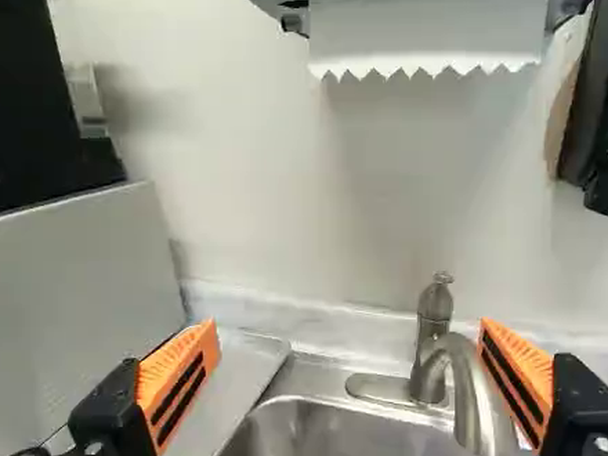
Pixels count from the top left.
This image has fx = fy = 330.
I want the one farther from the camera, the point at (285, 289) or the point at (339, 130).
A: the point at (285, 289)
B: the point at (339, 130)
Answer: A
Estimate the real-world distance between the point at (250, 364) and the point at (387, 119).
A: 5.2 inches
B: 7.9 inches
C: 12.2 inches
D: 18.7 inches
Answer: D
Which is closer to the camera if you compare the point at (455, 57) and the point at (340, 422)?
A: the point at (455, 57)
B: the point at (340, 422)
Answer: A
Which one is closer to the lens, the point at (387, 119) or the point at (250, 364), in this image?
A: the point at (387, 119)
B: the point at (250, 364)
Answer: A
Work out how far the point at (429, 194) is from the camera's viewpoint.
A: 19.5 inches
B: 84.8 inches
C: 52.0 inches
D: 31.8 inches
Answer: A
